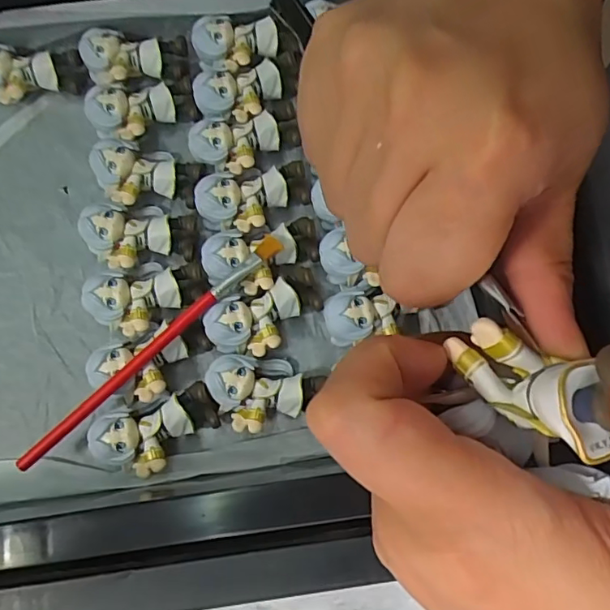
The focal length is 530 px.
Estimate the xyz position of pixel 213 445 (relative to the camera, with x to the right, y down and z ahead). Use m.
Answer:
(-0.048, 0.075, 0.282)

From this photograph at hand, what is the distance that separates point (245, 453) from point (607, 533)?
192 mm

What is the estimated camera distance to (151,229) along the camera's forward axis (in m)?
0.29

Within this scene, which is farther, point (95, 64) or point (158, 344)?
point (95, 64)

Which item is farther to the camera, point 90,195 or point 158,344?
point 90,195

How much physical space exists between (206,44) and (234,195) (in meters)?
0.10

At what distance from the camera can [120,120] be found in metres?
0.30

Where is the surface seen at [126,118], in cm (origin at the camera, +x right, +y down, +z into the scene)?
(-10.3, -10.7, 30.6)

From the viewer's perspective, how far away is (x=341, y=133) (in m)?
0.13

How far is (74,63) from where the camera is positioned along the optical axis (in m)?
0.32

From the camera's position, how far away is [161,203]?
1.023 feet

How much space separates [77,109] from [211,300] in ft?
0.52

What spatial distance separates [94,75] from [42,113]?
0.130ft

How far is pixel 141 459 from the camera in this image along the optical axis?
10.24 inches

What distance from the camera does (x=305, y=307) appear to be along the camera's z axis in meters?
0.30

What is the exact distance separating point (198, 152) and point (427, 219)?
0.21m

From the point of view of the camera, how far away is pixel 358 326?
6.62 inches

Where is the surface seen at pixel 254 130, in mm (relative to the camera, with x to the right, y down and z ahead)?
(-29, -100, 302)

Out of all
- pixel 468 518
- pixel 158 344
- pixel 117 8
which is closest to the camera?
pixel 468 518

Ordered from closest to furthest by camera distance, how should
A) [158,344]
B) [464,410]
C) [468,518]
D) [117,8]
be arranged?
[468,518] → [464,410] → [158,344] → [117,8]

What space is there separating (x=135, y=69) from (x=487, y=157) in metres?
0.28

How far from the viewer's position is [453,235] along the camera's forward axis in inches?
4.49

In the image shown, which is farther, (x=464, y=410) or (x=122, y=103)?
(x=122, y=103)
